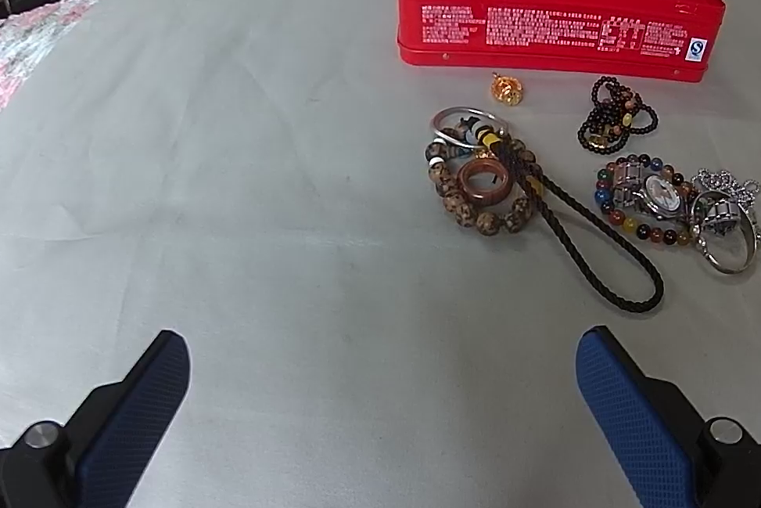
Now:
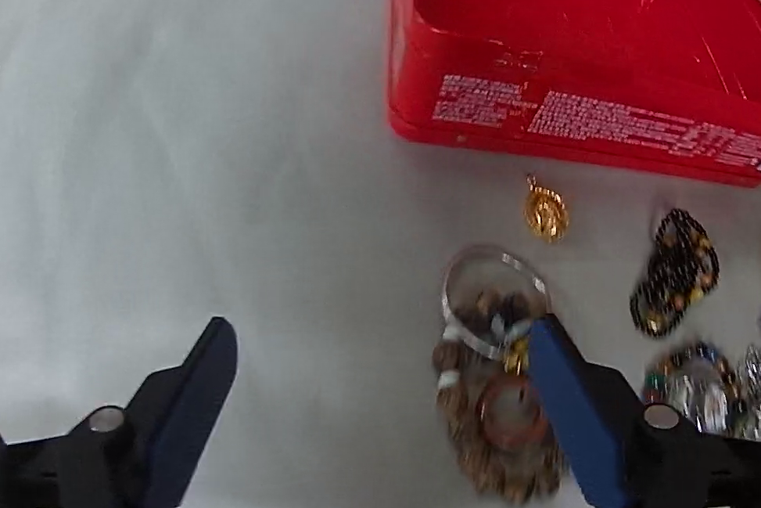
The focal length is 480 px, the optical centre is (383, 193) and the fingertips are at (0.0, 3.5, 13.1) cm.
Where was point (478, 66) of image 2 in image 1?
out of view
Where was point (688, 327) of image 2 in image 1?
[634, 151]
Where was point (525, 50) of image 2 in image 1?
out of view
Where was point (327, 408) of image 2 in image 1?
[355, 185]
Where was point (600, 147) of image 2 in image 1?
[546, 52]
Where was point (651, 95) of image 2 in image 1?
out of view
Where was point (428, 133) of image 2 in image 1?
[424, 55]
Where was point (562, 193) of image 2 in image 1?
[519, 79]
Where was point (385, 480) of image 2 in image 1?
[394, 222]
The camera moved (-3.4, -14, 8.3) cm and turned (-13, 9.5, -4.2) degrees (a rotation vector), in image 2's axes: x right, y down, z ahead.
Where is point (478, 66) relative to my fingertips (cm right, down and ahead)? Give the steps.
Same point in image 1: out of view, so can't triangulate
Estimated depth ≈ 17.4 cm
Right of the camera ≈ 3.6 cm
Down from the camera ≈ -4.8 cm
Offset = (right, down, depth) - fingertips = (3.6, -4.8, 17.4) - (0.0, 3.5, 13.1) = (3.6, -8.3, 4.3) cm
If I closed now, would that point be between the fingertips? no
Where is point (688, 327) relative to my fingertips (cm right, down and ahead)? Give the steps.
Same point in image 1: (634, 151)
Lens distortion: too large to triangulate
Estimated depth ≈ 18.8 cm
Right of the camera ≈ 14.5 cm
Down from the camera ≈ 6.4 cm
Offset = (right, down, depth) - fingertips = (14.5, 6.4, 18.8) - (0.0, 3.5, 13.1) = (14.5, 2.9, 5.7) cm
If I closed now, would that point be between the fingertips? no
